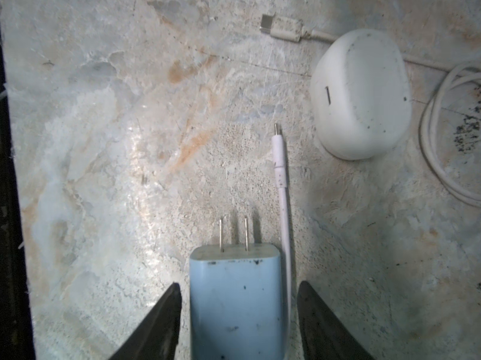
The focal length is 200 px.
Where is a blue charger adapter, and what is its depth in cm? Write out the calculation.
Location: (234, 311)
Endpoints: (190, 302), (284, 301)
Apparent size = sqrt((284 - 190)^2 + (302 - 301)^2) = 94 px
Actual size: about 4.3 cm
Distance from the camera = focal length * actual size / apparent size = 200 * 4.3 / 94 = 9.1 cm
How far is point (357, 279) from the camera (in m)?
0.118
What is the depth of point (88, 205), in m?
0.115
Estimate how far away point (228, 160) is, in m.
0.121
